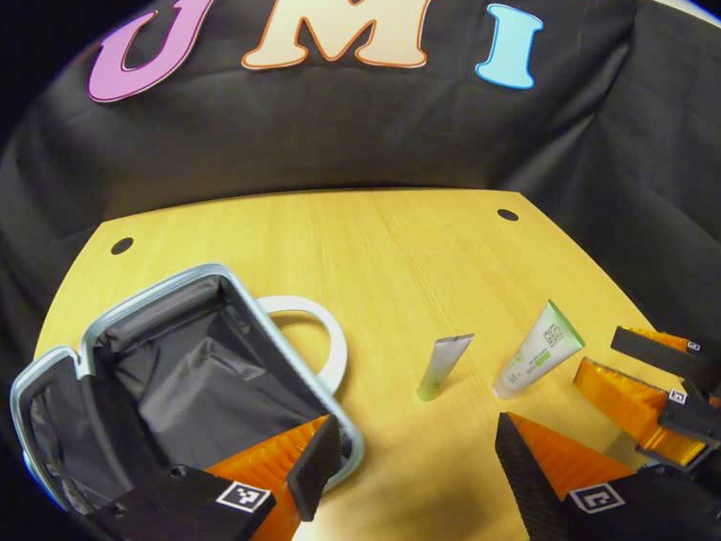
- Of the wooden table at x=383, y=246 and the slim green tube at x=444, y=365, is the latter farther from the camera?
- no
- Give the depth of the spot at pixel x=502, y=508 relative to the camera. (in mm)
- Its depth is about 199 mm.
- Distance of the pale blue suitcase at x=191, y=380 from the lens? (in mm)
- Looks like 294 mm.
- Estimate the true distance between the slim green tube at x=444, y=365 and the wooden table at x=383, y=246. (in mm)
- They're about 306 mm apart.
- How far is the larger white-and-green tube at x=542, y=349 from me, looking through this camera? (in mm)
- Maybe 234 mm.
